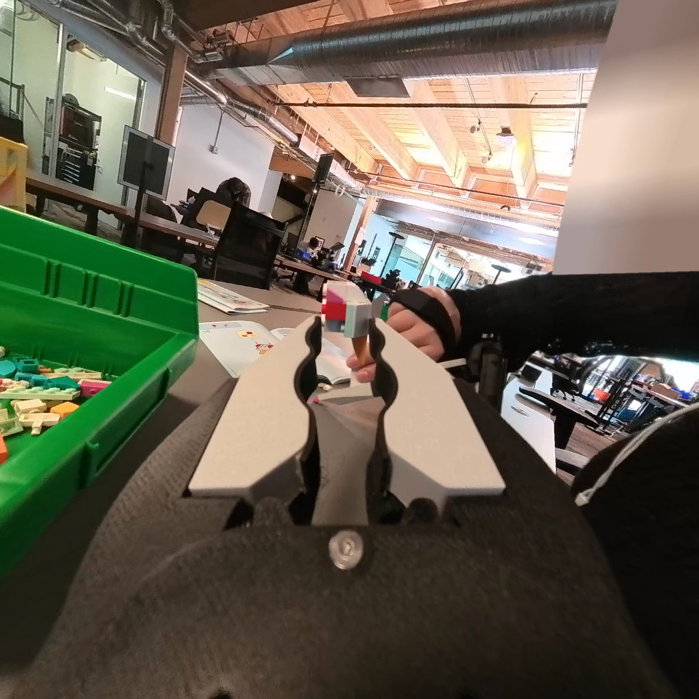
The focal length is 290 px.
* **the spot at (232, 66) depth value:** 369.8 cm
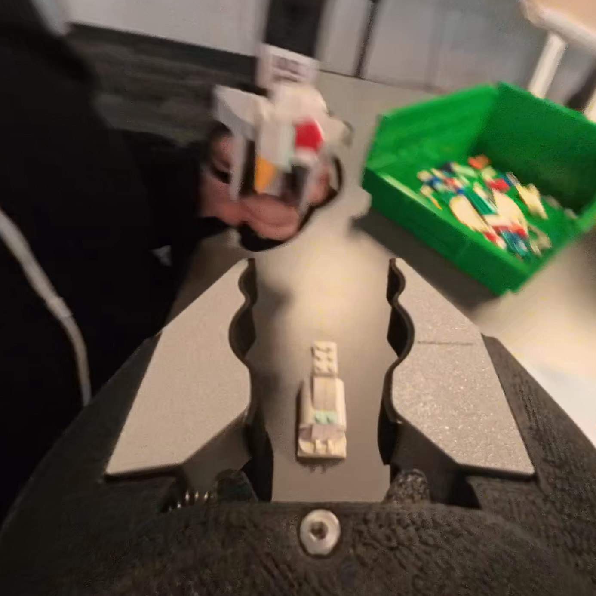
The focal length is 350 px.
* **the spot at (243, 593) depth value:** 4.6 cm
